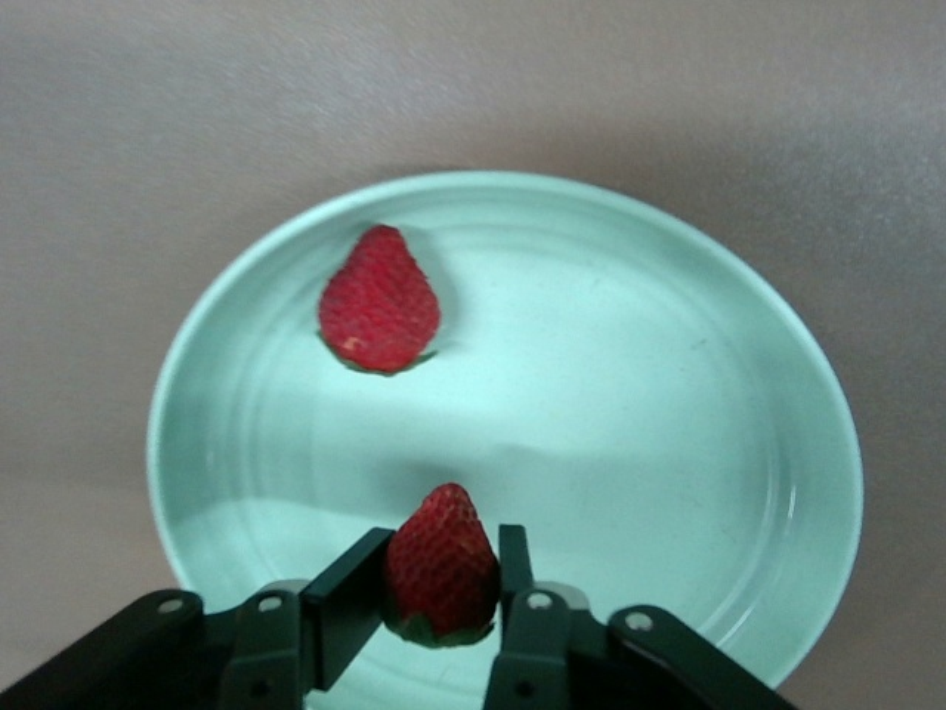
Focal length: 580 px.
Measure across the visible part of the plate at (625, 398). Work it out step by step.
True size ≈ 18.1 cm
Opposite edges: (165, 365), (858, 456)
Size in the image = sqrt((858 - 165)^2 + (456 - 365)^2) = 699 px
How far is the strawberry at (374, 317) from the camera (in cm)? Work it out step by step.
True size ≈ 3.0 cm
Opposite edges: (345, 359), (414, 262)
Size in the image = sqrt((414 - 345)^2 + (359 - 262)^2) = 119 px
Depth = focal length * true size / size in the image = 580 * 3.0 / 119 = 14.6 cm
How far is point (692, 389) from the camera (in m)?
0.162
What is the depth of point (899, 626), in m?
0.189
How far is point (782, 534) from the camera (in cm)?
16.5
